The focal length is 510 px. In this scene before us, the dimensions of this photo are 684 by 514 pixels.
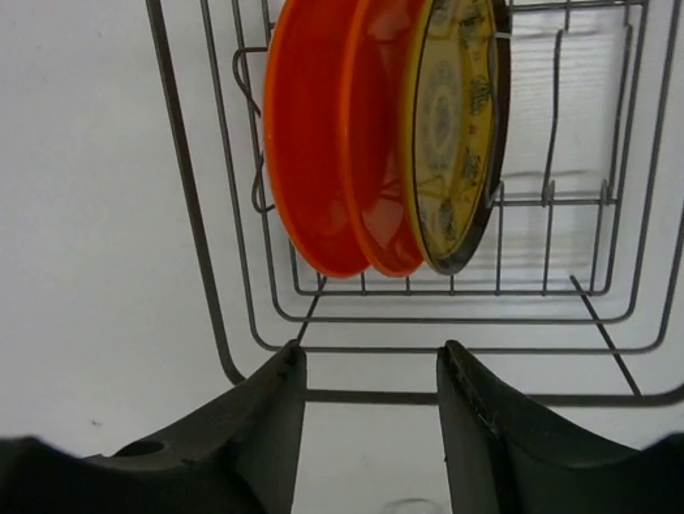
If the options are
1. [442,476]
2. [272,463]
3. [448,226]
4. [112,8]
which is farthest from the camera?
[442,476]

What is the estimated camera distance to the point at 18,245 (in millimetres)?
396

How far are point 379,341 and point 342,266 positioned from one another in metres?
0.15

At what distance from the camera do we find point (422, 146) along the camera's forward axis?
229 millimetres

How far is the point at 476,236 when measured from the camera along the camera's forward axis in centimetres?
29.0

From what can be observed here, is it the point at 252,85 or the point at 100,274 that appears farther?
the point at 100,274

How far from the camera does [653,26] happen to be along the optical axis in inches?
10.87

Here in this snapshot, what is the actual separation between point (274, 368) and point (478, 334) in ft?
0.91

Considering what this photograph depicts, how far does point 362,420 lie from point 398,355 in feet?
0.23

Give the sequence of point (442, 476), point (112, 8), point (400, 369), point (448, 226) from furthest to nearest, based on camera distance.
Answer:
point (442, 476)
point (400, 369)
point (112, 8)
point (448, 226)

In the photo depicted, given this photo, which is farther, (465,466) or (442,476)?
(442,476)

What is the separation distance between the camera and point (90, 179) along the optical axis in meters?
0.37

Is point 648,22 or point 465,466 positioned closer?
point 465,466

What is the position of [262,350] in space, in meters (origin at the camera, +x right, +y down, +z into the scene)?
(-0.063, 0.072, 0.401)

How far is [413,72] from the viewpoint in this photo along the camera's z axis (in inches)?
7.41

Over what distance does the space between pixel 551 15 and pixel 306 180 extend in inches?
7.10

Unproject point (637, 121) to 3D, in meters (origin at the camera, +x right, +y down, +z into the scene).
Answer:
(0.176, -0.081, 0.295)

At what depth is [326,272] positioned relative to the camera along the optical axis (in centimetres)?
23.7

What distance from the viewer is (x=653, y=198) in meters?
0.31

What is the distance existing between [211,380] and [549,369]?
26.4cm

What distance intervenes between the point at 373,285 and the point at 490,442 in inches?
11.39

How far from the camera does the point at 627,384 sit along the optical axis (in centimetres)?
36.7

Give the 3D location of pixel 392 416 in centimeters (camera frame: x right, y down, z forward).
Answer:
(4.0, 12.8, 40.9)
